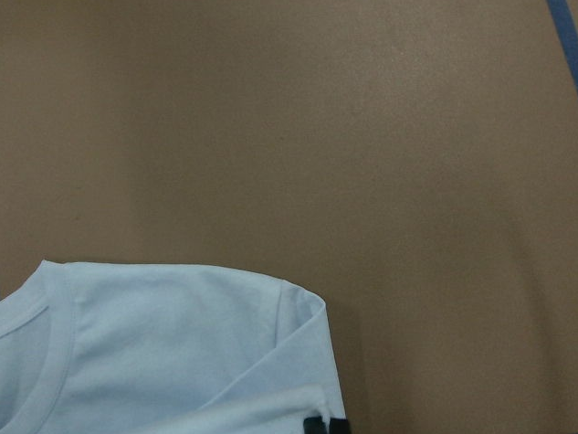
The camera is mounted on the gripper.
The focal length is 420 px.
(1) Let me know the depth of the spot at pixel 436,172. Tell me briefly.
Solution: Approximately 0.247m.
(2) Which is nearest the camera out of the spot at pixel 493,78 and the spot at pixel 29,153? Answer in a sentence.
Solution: The spot at pixel 493,78 is nearer the lens.
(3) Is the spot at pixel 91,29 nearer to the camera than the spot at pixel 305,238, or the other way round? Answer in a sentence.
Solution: It's the spot at pixel 305,238.
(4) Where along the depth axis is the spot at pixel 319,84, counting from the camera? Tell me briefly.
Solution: Approximately 0.268m.
